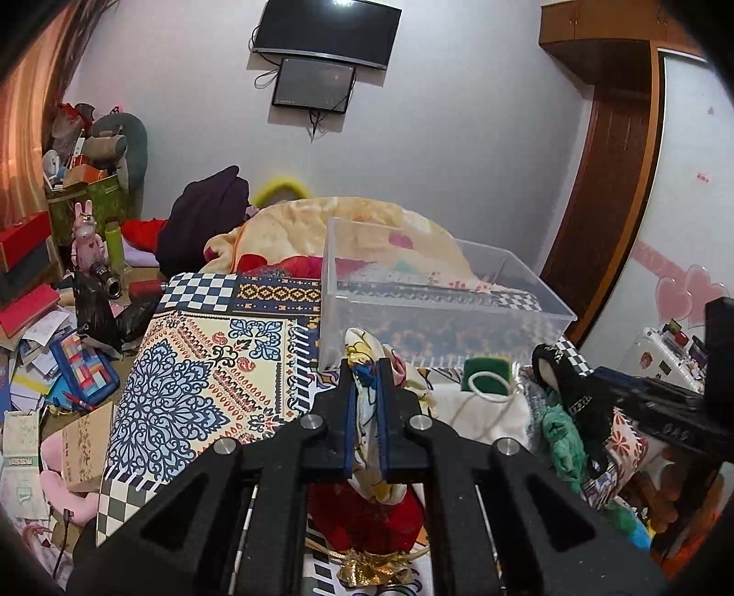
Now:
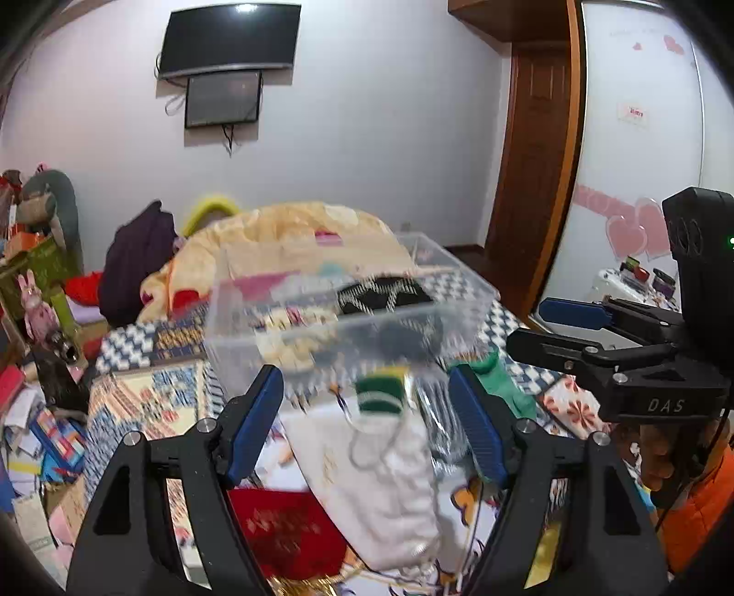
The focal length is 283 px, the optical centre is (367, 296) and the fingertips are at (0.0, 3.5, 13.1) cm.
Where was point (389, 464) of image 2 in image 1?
[493, 436]
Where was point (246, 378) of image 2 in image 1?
[344, 341]
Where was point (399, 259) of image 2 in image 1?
[468, 274]
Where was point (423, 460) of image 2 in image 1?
[525, 435]
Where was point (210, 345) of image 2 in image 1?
[337, 298]
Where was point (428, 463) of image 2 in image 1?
[527, 439]
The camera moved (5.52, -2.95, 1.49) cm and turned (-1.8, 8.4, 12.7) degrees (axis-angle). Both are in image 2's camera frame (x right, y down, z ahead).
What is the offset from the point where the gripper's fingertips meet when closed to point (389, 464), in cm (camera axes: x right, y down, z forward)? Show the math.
In image 1: (493, 436)
Lens distortion: too large to triangulate
Depth ≈ 13.2 cm
Right of the camera ≈ 1.2 cm
Down from the camera ≈ 9.0 cm
Offset = (right, down, depth) - fingertips = (1.2, 9.0, 13.2) - (0.0, 3.5, 13.1) = (1.2, 5.5, 0.1) cm
If I closed now, would that point be between the fingertips? no
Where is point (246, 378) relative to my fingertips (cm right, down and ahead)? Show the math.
In image 1: (344, 341)
Lens distortion: too large to triangulate
Depth ≈ 19.4 cm
Right of the camera ≈ -9.2 cm
Down from the camera ≈ 6.2 cm
Offset = (right, down, depth) - fingertips = (-9.2, 6.2, 19.4) - (0.0, 3.5, 13.1) = (-9.2, 2.7, 6.3) cm
If I closed now, would that point be between the fingertips? no
